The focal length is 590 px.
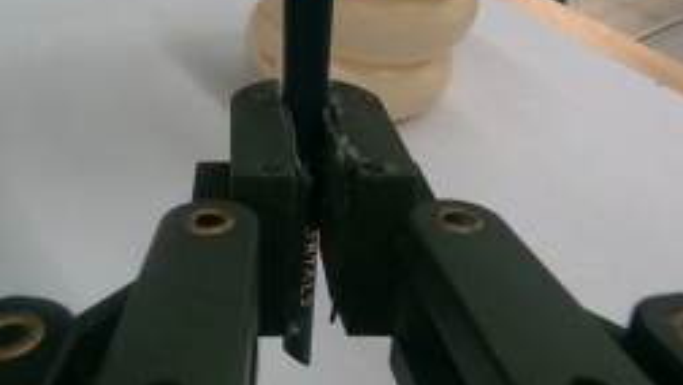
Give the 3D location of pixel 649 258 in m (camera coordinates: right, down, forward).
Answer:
(0.122, 0.026, 0.255)

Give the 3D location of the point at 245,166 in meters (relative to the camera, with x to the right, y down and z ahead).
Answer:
(-0.014, -0.004, 0.081)

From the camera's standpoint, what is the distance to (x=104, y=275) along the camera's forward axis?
0.616ft

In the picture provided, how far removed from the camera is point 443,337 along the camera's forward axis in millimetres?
74

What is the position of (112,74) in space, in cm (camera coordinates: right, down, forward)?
(-10.8, -5.6, 26.5)

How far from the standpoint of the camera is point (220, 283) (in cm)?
6.3

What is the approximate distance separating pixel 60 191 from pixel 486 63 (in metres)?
0.244

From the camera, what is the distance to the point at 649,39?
2.236 meters

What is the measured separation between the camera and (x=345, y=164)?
8.5 centimetres

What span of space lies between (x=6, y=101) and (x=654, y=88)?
1.162ft

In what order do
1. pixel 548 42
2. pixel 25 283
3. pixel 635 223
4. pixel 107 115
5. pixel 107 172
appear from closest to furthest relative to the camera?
pixel 25 283, pixel 107 172, pixel 107 115, pixel 635 223, pixel 548 42

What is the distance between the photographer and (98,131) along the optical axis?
0.770 ft

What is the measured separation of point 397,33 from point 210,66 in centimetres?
10.0

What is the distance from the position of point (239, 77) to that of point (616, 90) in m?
0.218

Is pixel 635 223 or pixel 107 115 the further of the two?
pixel 635 223

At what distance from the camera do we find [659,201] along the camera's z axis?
0.938 ft

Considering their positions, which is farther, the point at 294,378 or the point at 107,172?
the point at 107,172

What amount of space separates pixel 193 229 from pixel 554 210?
22.1 cm

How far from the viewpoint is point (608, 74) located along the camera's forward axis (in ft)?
1.210

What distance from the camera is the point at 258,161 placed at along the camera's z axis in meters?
0.083

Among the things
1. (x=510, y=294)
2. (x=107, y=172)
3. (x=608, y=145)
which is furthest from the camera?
(x=608, y=145)

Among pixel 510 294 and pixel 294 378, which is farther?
pixel 294 378

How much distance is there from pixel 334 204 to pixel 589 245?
192 millimetres
